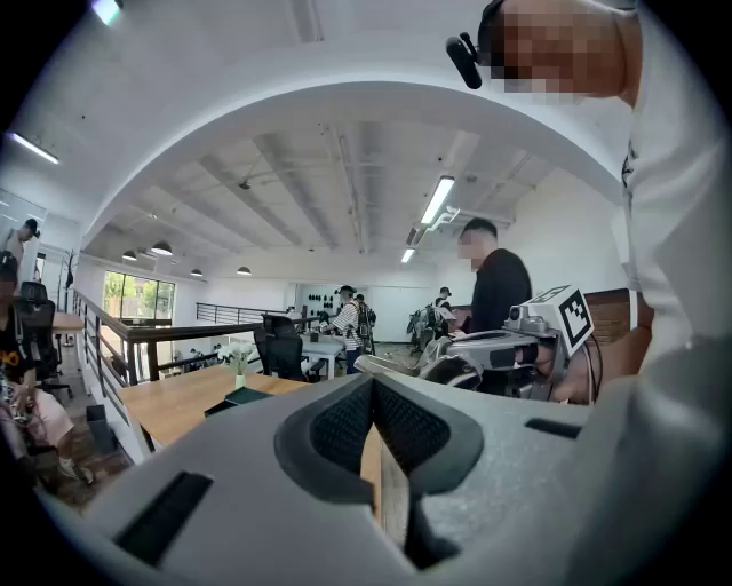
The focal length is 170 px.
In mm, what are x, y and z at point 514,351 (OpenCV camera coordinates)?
(154, 65, 145)

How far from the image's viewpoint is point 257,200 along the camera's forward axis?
3.618 meters

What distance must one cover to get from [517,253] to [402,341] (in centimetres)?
423.4

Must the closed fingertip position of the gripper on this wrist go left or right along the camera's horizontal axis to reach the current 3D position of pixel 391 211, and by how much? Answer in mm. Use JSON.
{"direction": "right", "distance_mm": 532}

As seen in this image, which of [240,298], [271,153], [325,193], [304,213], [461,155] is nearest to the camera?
[461,155]

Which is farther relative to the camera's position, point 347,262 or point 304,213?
point 347,262

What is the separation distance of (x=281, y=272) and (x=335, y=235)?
249.9 centimetres

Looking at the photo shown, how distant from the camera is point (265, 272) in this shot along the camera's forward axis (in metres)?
6.051

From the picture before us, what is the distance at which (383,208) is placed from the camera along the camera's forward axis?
3682 mm

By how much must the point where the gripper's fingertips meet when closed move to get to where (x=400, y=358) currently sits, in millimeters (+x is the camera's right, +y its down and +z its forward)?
(838, 1696, 4131)

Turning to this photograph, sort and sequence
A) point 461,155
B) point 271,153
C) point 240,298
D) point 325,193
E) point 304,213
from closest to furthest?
point 461,155
point 271,153
point 325,193
point 304,213
point 240,298

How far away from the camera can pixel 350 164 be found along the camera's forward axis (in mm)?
2080

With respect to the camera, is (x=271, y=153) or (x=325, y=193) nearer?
(x=271, y=153)

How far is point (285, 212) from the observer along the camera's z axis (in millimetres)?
4216

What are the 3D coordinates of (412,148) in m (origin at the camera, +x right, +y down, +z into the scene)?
(0.626, -2.025, 1.998)

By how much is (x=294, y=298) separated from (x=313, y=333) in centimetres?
422.0

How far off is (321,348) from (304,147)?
9.631 ft

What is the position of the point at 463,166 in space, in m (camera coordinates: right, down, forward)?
(1.317, -1.718, 1.897)

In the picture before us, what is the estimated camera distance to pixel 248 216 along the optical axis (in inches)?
166.30

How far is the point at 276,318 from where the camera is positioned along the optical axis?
4.300 feet

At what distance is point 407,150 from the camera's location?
205.8 centimetres

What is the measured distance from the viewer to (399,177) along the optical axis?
265.5cm

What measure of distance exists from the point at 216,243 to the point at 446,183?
726.4cm

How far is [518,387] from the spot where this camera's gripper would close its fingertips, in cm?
18.2

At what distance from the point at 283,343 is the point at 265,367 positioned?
34.3 centimetres

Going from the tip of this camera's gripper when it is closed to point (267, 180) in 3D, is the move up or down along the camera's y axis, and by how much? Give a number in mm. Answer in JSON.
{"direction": "up", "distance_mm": 1997}
